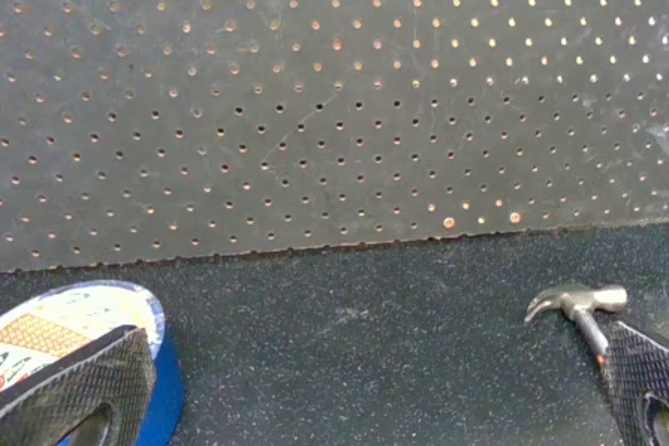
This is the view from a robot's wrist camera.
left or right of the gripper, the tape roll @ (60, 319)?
Left.
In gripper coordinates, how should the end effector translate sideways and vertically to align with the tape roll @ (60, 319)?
Left by 160 mm / down by 101 mm.
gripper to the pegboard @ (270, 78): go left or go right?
Left.
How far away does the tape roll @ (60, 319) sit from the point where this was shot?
242 mm.
